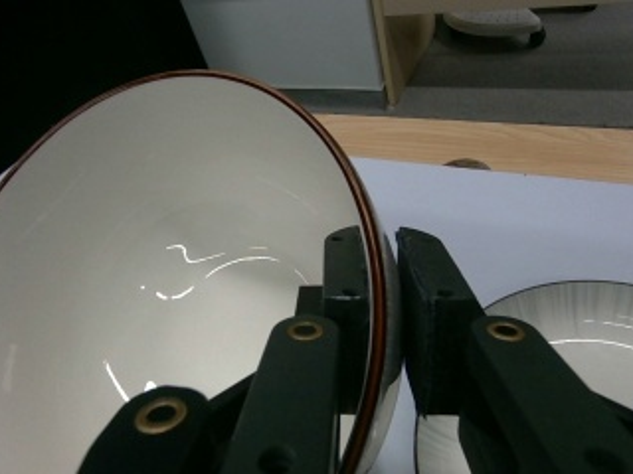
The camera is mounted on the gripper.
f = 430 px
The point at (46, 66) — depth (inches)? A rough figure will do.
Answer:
46 in
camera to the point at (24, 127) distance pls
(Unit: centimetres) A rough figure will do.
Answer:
114 cm
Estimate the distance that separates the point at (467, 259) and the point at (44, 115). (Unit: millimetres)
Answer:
1259 mm
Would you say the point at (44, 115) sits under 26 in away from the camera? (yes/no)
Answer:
no
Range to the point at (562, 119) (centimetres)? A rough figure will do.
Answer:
124 cm
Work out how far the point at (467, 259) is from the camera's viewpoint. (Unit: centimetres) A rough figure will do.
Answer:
29 cm
